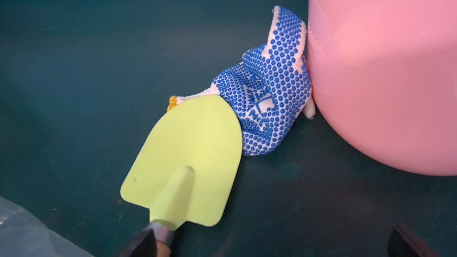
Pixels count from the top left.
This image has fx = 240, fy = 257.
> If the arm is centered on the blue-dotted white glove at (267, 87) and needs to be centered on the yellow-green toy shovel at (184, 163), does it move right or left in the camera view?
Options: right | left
left
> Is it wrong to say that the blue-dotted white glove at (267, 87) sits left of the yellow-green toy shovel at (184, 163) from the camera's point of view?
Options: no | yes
yes
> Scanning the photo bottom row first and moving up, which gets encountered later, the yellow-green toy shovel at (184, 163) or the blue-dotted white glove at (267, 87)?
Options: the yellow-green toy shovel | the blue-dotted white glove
the blue-dotted white glove
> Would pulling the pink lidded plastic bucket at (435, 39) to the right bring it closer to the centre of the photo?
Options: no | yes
no
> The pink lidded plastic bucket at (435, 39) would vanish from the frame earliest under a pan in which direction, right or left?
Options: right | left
left
